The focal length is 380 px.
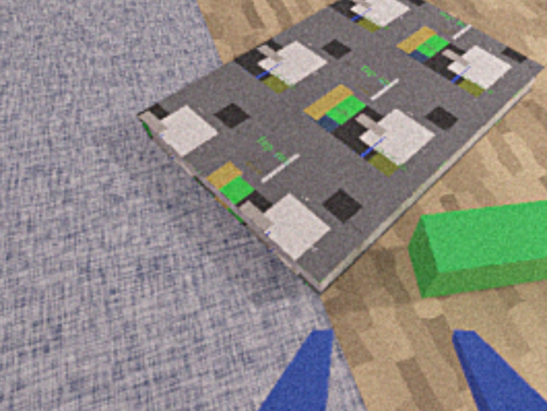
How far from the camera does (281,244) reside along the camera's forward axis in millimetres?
210

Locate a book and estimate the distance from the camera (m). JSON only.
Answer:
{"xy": [341, 122], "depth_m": 0.254}

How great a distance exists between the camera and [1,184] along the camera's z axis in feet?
0.94

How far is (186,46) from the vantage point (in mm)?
348

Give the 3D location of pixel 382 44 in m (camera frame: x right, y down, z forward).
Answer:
(0.088, -0.124, 0.293)

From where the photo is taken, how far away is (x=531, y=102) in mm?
275

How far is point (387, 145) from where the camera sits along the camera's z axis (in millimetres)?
239

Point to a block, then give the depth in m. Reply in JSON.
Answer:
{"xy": [504, 244], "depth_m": 0.175}

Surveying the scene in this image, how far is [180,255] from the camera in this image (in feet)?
0.79

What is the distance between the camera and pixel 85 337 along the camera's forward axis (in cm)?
22.2

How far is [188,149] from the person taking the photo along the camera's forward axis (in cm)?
25.4
